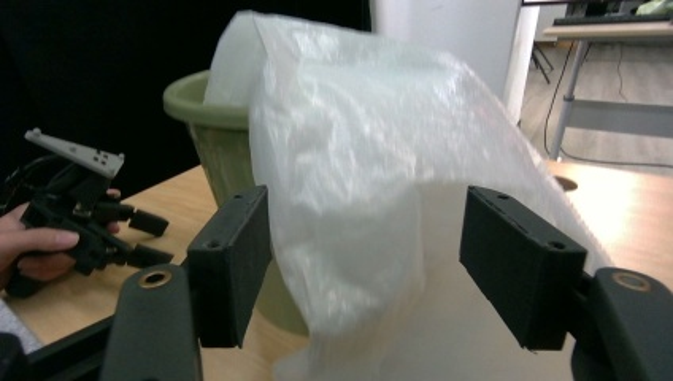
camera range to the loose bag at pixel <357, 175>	13.5 centimeters
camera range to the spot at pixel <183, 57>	122.5 centimeters
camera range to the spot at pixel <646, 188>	46.3 centimeters
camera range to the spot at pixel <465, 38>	168.8 centimeters
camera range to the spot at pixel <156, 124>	120.7 centimeters
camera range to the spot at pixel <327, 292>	11.8 centimeters
